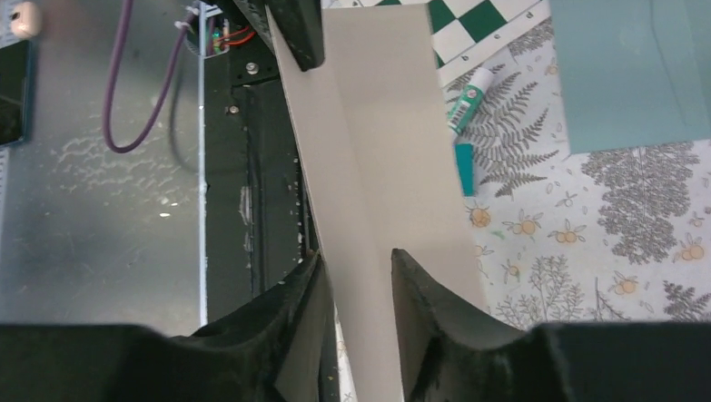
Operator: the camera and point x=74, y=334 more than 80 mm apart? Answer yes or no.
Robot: no
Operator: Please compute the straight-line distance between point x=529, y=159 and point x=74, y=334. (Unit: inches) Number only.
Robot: 15.5
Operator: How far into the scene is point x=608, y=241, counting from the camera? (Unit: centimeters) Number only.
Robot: 34.1
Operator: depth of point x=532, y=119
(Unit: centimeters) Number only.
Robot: 37.9
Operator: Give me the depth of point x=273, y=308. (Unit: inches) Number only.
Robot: 3.5
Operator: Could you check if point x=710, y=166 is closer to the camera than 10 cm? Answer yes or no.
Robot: no
